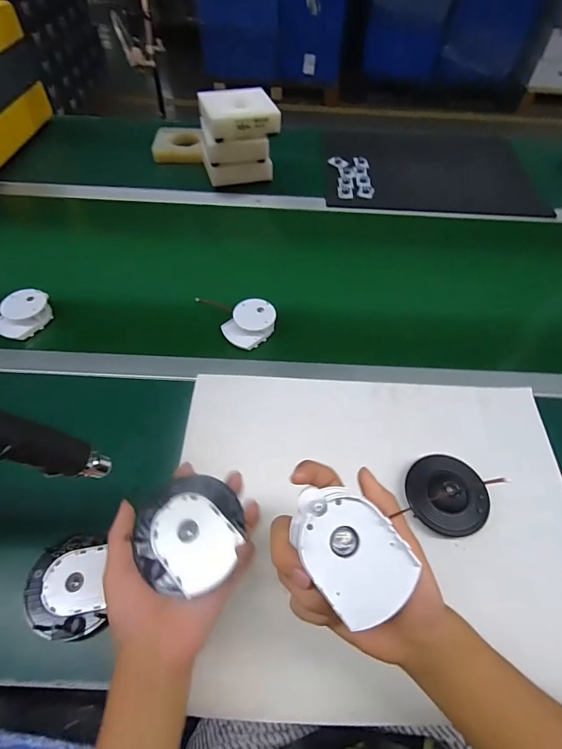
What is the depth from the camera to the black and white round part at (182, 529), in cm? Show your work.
Edges: (190, 475), (190, 599)
Real size across the view ≈ 10.7 cm
Apparent size = 599 - 475 = 124 px
Focal length ≈ 390 px
Distance = focal length × real size / apparent size = 390 × 10.7 / 124 = 33.7 cm
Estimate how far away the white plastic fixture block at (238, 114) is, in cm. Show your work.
Edges: (200, 117), (280, 110)
Real size across the view ≈ 16.4 cm
Apparent size = √((280 - 200)² + (117 - 110)²) = 80 px
Distance = focal length × real size / apparent size = 390 × 16.4 / 80 = 79.9 cm
